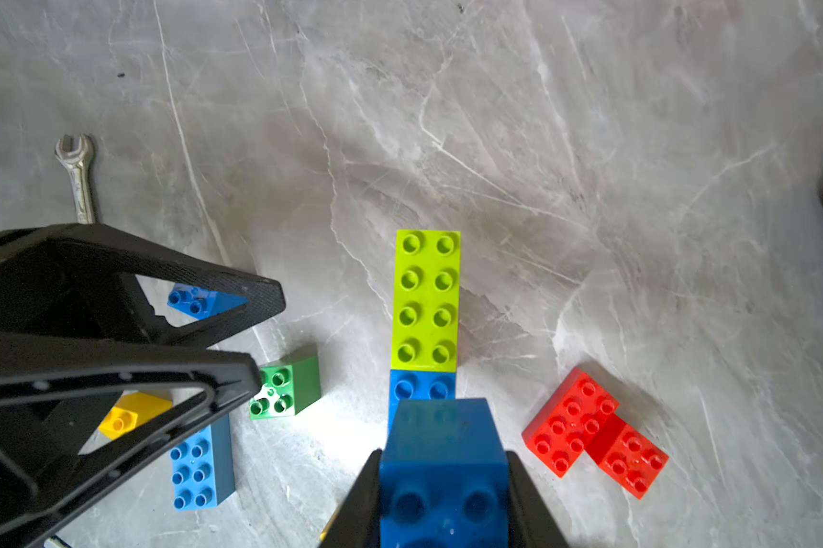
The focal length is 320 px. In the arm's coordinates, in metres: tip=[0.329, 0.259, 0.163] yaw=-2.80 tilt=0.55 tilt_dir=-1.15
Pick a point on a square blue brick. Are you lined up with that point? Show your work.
Square blue brick: at (415, 385)
Where the gripper would land: (446, 470)
Gap right in the picture ≈ -0.017 m
Gap up in the picture ≈ 0.011 m
Picture right, in the arm's axes = (cos(yaw), sin(yaw)) = (cos(-2.80), sin(-2.80)) = (-0.942, -0.335)
Picture up, in the arm's axes = (-sin(yaw), cos(yaw)) = (0.335, -0.942)
Move = gap right · picture right + gap up · picture up = -0.017 · (-0.942, -0.335) + 0.011 · (0.335, -0.942) = (0.020, -0.005) m
Goal = tip + move = (0.329, 0.259) + (0.020, -0.005) = (0.349, 0.254) m
Length of the move = √(0.020² + (-0.005)²) = 0.021 m
Lined up (within 0.02 m)? 0.021 ≥ 0.02, so no
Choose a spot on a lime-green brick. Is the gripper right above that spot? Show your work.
Lime-green brick: at (428, 252)
Where the gripper would land: (446, 470)
Gap right in the picture ≈ -0.011 m
Gap up in the picture ≈ 0.071 m
Picture right, in the arm's axes = (cos(yaw), sin(yaw)) = (cos(-2.80), sin(-2.80)) = (-0.942, -0.335)
Picture up, in the arm's axes = (-sin(yaw), cos(yaw)) = (0.335, -0.942)
Move = gap right · picture right + gap up · picture up = -0.011 · (-0.942, -0.335) + 0.071 · (0.335, -0.942) = (0.034, -0.063) m
Goal = tip + move = (0.329, 0.259) + (0.034, -0.063) = (0.363, 0.196) m
Length of the move = √(0.034² + (-0.063)²) = 0.072 m
Lined up (within 0.02 m)? 0.072 ≥ 0.02, so no
